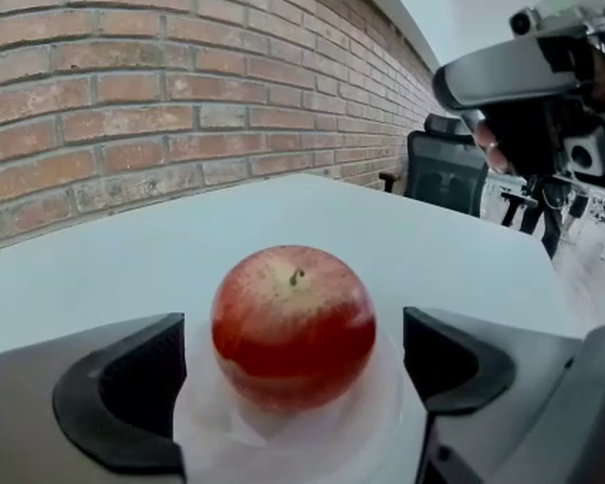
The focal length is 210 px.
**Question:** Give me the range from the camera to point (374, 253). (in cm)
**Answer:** 24.6 centimeters

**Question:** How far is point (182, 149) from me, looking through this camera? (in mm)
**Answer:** 346 millimeters

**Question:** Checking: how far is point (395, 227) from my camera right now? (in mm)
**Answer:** 306 millimeters

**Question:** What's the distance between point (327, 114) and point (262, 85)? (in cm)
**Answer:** 26.3 centimeters

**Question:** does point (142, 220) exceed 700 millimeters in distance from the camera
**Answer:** No

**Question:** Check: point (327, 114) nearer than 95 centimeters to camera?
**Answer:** Yes

